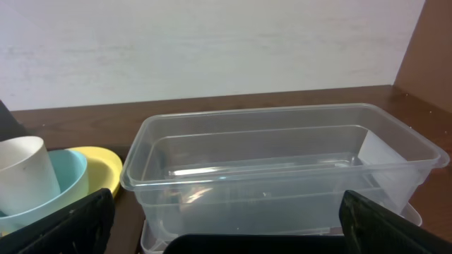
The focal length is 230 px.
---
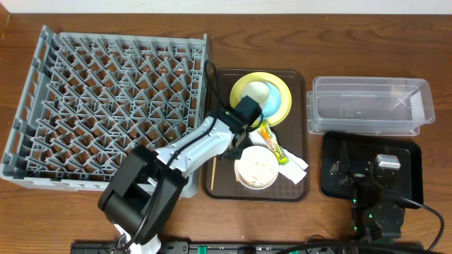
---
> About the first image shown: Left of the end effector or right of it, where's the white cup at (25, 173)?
I'm going with left.
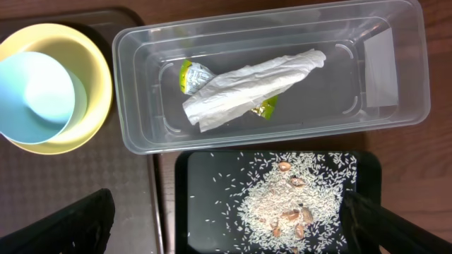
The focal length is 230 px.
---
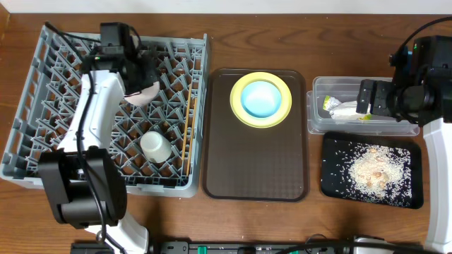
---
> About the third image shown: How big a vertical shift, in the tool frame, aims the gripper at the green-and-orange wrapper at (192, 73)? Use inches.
Estimate: 0.3 inches up.
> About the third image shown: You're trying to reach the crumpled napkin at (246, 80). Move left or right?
Right, I think.
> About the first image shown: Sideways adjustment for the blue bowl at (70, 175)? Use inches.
8.8 inches to the left, approximately.
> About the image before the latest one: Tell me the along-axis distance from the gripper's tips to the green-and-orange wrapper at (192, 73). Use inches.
9.5 inches from the fingertips.
